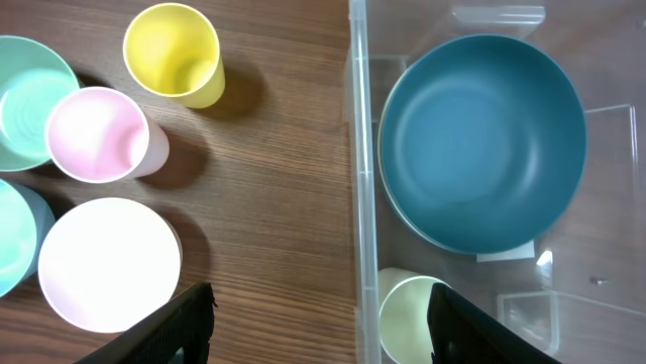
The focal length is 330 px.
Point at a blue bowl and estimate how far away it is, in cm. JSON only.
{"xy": [482, 142], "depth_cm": 35.3}
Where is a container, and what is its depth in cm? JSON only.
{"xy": [563, 294], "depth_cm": 38.6}
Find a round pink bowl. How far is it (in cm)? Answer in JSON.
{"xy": [106, 142], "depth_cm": 31.8}
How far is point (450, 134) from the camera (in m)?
0.351
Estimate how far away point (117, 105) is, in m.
0.286
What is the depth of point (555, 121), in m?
0.321
